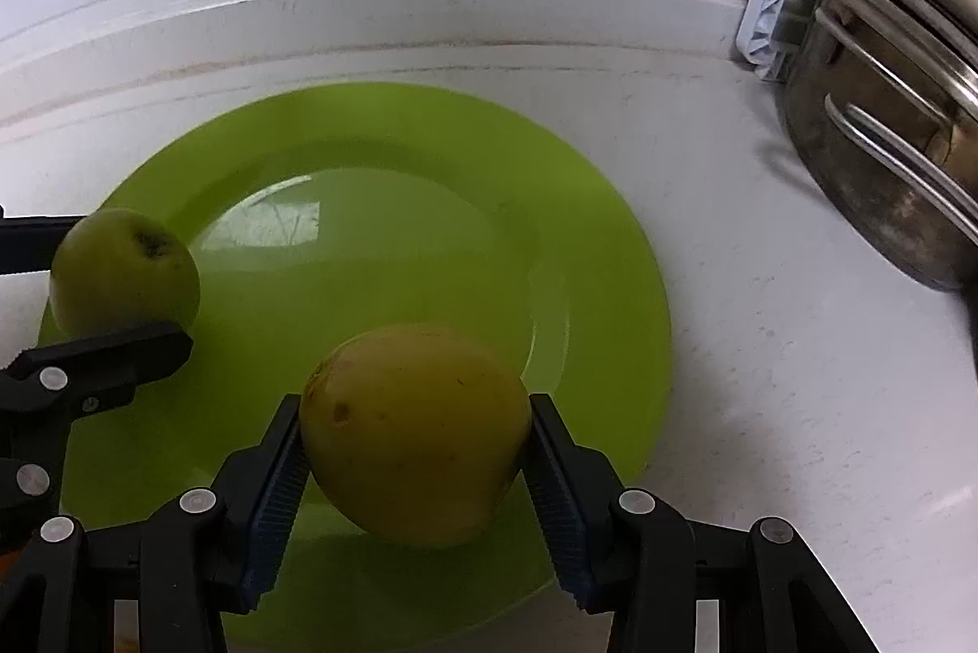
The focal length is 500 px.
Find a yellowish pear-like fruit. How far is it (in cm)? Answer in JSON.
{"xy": [413, 435], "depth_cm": 8.3}
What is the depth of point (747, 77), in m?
0.271
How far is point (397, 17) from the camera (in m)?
0.264
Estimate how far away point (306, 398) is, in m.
0.095
